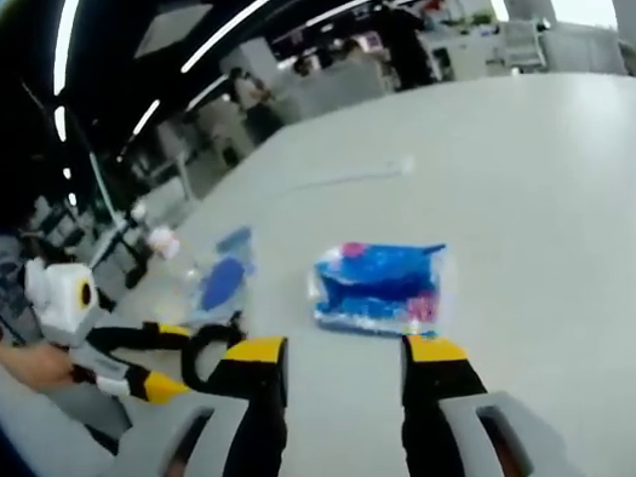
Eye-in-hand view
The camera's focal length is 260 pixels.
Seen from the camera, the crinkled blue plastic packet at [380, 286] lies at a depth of 23.8 cm.
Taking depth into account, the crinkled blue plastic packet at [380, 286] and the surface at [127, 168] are 536.8 cm apart.
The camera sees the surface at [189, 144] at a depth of 433.2 cm.
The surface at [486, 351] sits 15.8 cm from the camera.
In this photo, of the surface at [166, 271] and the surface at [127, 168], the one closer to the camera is the surface at [166, 271].
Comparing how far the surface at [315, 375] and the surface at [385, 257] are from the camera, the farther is the surface at [385, 257].
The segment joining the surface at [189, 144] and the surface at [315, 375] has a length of 519.8 cm.
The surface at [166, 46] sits 240.2 cm from the camera.
